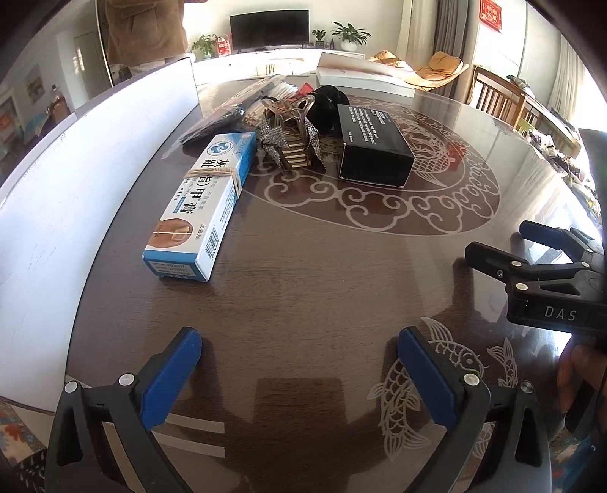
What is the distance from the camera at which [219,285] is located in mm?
133

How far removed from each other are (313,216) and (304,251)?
1.21 inches

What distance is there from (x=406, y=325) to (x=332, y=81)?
495mm

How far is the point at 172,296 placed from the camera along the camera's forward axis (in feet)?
0.42

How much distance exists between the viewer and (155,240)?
0.13 m

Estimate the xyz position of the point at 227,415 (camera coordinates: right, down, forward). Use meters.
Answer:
(-0.034, 0.075, 0.093)

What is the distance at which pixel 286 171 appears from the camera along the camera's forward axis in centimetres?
19.2

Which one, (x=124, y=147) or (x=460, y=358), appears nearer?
(x=460, y=358)

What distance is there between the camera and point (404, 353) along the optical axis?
0.329 feet

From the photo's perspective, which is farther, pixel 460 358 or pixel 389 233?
pixel 389 233

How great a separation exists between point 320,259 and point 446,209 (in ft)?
0.41

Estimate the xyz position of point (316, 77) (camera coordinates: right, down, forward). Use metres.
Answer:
(0.045, -0.440, 0.430)

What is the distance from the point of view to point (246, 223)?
0.16 m

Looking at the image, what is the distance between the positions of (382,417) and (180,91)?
1.452 feet

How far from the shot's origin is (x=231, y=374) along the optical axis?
105 mm

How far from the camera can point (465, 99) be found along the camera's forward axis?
1569 mm

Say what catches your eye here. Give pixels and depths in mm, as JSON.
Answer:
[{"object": "blue-and-white box", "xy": [203, 197], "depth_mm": 144}]

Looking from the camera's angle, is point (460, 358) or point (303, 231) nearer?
point (460, 358)
